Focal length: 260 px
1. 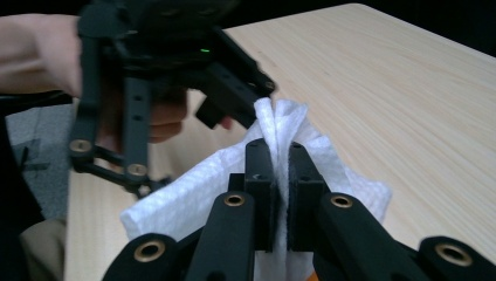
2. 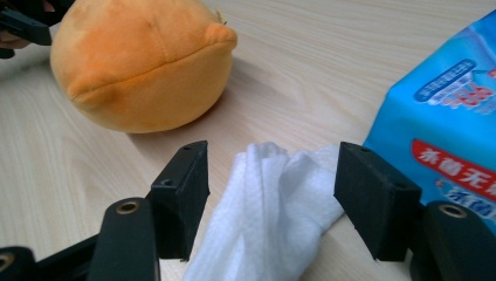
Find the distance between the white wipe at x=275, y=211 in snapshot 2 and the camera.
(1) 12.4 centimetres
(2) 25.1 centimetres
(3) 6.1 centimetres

(1)

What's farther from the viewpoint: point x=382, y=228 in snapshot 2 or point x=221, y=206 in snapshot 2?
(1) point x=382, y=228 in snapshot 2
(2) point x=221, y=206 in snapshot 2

(2)

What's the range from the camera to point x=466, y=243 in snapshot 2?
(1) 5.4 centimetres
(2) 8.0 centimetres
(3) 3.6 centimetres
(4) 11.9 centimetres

(1)

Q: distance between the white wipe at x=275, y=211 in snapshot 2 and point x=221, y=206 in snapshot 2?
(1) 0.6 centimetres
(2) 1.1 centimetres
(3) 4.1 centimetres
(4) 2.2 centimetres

(3)

